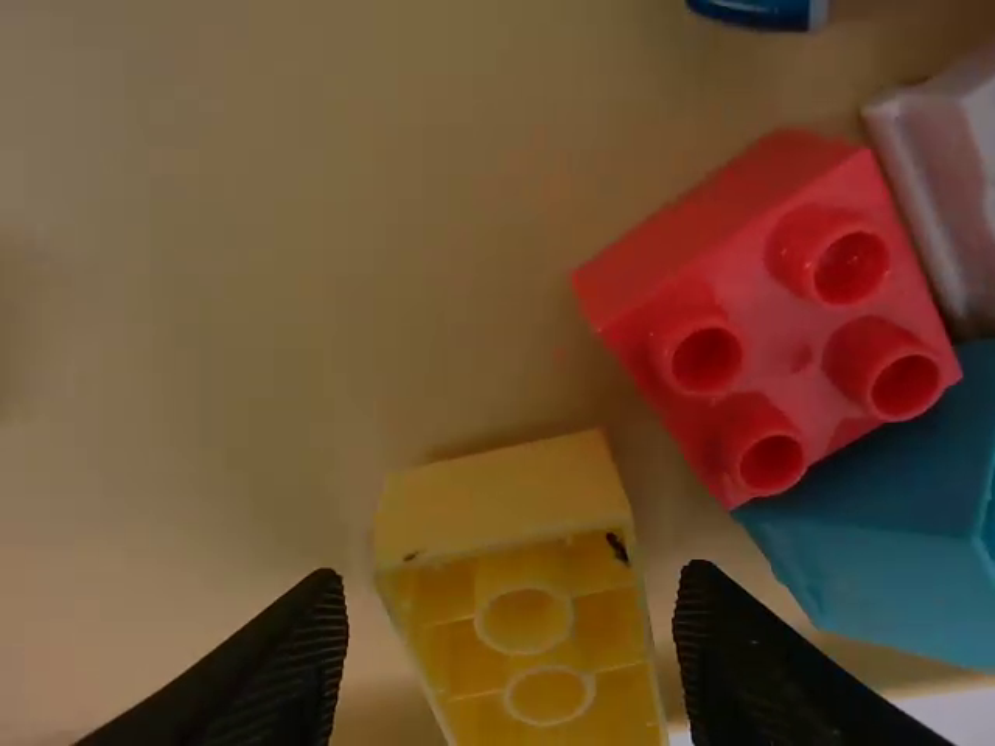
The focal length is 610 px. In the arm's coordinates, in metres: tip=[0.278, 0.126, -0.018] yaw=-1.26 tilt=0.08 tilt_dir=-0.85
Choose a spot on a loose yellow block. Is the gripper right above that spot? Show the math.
Loose yellow block: pixel (506, 504)
Going straight down, the gripper lands at: (513, 599)
Offset right in the picture ≈ -0.002 m
Offset up in the picture ≈ 0.021 m
Picture right, in the arm's axes = (cos(yaw), sin(yaw)) = (cos(-1.26), sin(-1.26)) = (0.306, -0.952)
Picture up, in the arm's axes = (-sin(yaw), cos(yaw)) = (0.952, 0.306)
Move = offset right × picture right + offset up × picture up = -0.002 × (0.306, -0.952) + 0.021 × (0.952, 0.306) = (0.019, 0.008) m
Target = tip + move = (0.278, 0.126) + (0.019, 0.008) = (0.297, 0.134) m
Length of the move = √(0.019² + 0.008²) = 0.021 m
Lined up (within 0.02 m)? 0.021 ≥ 0.02, so no
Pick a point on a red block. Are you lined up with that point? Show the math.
Red block: pixel (793, 311)
Going straight down, the gripper lands at: (513, 599)
Offset right in the picture ≈ 0.030 m
Offset up in the picture ≈ 0.050 m
Picture right, in the arm's axes = (cos(yaw), sin(yaw)) = (cos(-1.26), sin(-1.26)) = (0.306, -0.952)
Picture up, in the arm's axes = (-sin(yaw), cos(yaw)) = (0.952, 0.306)
Move = offset right × picture right + offset up × picture up = 0.030 × (0.306, -0.952) + 0.050 × (0.952, 0.306) = (0.057, -0.013) m
Target = tip + move = (0.278, 0.126) + (0.057, -0.013) = (0.335, 0.113) m
Length of the move = √(0.057² + (-0.013)²) = 0.058 m
Lined up (within 0.02 m)? 0.058 ≥ 0.02, so no
